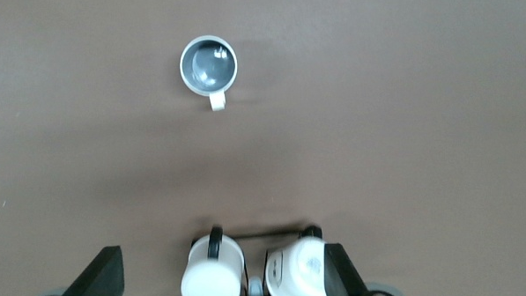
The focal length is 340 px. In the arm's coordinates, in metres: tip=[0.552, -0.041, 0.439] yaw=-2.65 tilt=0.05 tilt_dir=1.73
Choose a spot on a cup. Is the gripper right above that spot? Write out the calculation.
Cup: pixel (211, 281)
Going straight down, the gripper lands at: (241, 120)
Offset right in the image ≈ -0.043 m
Offset up in the image ≈ -0.210 m
Image right, in the arm's axes = (cos(yaw), sin(yaw)) = (cos(-2.65), sin(-2.65)) = (-0.882, -0.472)
Image up, in the arm's axes = (-sin(yaw), cos(yaw)) = (0.472, -0.882)
Move = offset right × image right + offset up × image up = -0.043 × (-0.882, -0.472) + (-0.210) × (0.472, -0.882) = (-0.061, 0.206) m
New position = tip + move = (0.552, -0.041) + (-0.061, 0.206) = (0.491, 0.165) m
Length of the move = √((-0.061)² + 0.206²) = 0.215 m
Lined up (within 0.02 m)? 0.215 ≥ 0.02, so no
